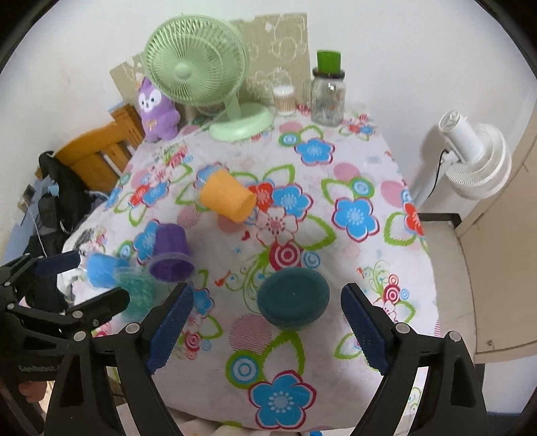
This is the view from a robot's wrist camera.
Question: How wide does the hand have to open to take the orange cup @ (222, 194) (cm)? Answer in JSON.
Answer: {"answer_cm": 5.7}

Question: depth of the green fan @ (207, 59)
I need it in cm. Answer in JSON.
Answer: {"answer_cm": 24.7}

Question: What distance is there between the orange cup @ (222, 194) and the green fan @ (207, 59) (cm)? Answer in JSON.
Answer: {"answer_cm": 23.9}

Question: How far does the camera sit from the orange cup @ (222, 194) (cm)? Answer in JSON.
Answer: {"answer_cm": 29.9}

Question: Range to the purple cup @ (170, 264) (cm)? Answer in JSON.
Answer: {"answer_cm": 28.1}

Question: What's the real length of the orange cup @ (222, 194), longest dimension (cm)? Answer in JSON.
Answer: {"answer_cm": 8.7}

